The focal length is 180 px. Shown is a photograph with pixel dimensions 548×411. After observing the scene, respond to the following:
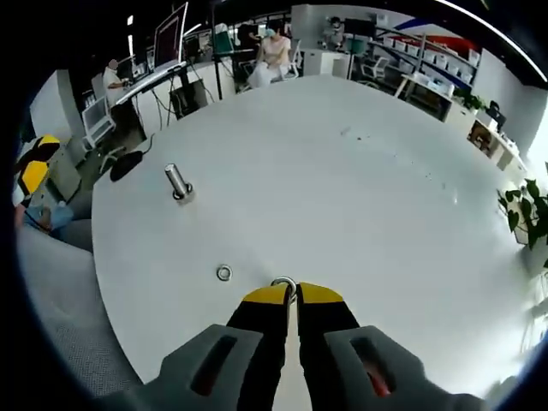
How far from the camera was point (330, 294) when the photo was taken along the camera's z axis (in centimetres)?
8.5

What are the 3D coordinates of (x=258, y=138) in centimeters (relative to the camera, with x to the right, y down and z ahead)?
(-6.5, -13.6, 35.8)

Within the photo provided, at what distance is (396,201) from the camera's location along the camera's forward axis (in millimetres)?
257

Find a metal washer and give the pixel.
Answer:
(292,284)

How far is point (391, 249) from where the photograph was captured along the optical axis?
0.680 ft

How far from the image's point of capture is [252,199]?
256 millimetres

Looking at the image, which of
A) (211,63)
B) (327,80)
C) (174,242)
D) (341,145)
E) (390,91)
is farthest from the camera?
(390,91)

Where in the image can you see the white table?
(360,188)

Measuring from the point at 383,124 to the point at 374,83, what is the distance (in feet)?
14.263

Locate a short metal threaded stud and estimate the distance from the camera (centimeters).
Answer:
(177, 181), 22.1 centimeters

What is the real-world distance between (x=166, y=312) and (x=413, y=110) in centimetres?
96.0

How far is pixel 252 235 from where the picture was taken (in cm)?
22.1

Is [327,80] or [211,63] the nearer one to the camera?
[327,80]

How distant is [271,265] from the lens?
0.646ft

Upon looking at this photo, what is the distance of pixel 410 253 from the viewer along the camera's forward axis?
0.660 ft

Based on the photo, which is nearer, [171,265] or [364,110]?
[171,265]

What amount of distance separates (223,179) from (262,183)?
0.225 ft

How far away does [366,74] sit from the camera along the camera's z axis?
10.087 ft

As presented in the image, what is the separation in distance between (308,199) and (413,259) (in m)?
0.175

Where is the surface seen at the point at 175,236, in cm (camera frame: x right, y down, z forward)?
(-15.9, 4.7, 21.5)
